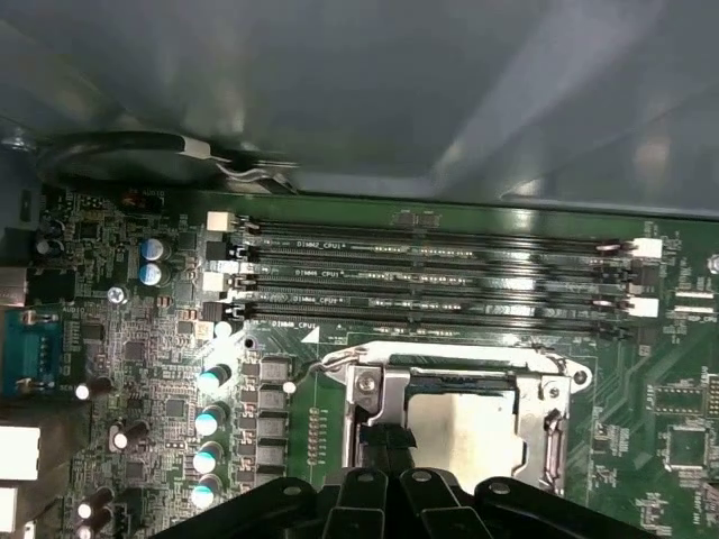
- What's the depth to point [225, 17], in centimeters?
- around 6.2 centimeters
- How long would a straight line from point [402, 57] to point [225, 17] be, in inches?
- around 1.0 inches
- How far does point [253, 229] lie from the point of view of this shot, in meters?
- around 0.163 meters
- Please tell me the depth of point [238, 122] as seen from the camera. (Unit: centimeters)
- around 10.6 centimeters
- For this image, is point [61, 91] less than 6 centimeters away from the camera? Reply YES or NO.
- NO
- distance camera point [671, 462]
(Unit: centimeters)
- around 17.4 centimeters
